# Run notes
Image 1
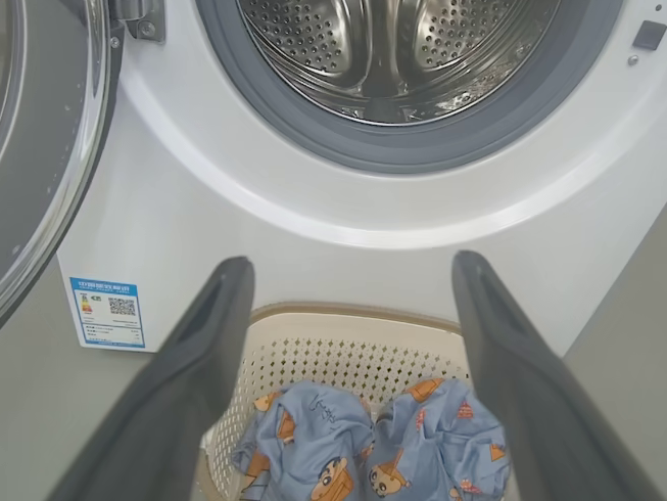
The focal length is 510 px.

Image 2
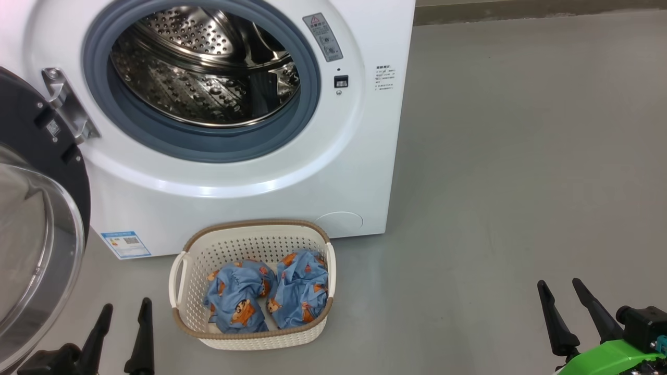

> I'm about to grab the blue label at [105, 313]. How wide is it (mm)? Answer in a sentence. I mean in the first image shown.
A gripper closing on the blue label at [105, 313] needs an opening of about 70 mm.
